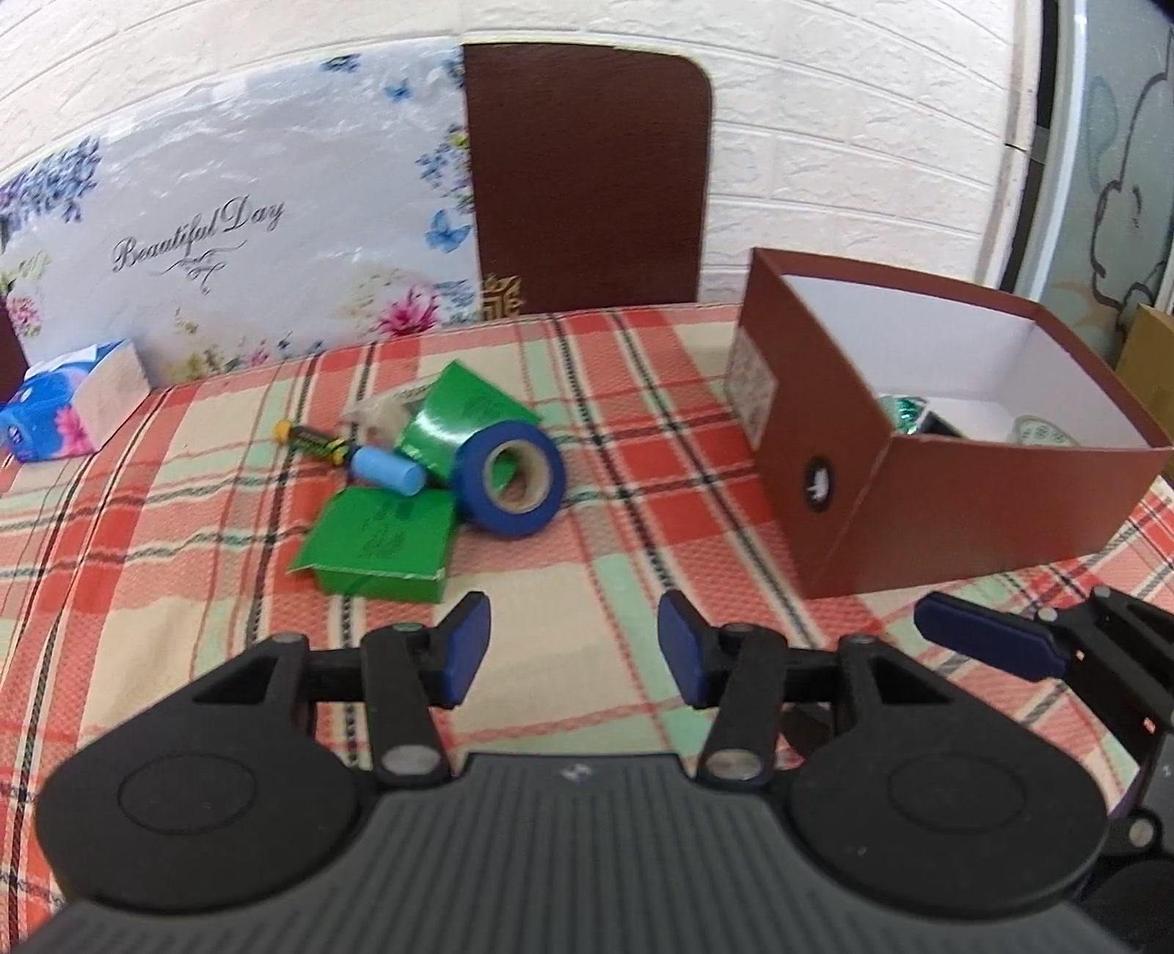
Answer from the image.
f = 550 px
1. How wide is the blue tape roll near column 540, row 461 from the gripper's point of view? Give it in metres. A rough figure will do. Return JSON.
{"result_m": 0.06}
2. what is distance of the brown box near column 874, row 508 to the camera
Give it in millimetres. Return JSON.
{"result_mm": 203}
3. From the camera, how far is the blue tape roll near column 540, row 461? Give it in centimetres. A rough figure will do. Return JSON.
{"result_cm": 28}
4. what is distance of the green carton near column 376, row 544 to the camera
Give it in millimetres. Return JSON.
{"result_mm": 247}
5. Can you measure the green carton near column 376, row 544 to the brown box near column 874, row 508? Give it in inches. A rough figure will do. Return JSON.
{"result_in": 9}
